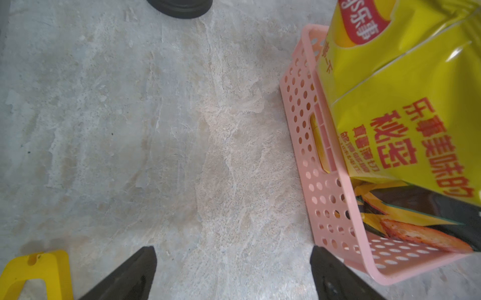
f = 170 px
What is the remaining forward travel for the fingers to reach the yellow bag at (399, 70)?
5.7 centimeters.
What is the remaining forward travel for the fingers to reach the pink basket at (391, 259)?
4.1 centimeters.
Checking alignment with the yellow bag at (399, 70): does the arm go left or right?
Right.
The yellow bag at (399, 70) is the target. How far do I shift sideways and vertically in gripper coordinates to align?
Right by 10.6 centimeters, then up by 8.6 centimeters.
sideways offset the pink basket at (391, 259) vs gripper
Right by 15.4 centimeters.
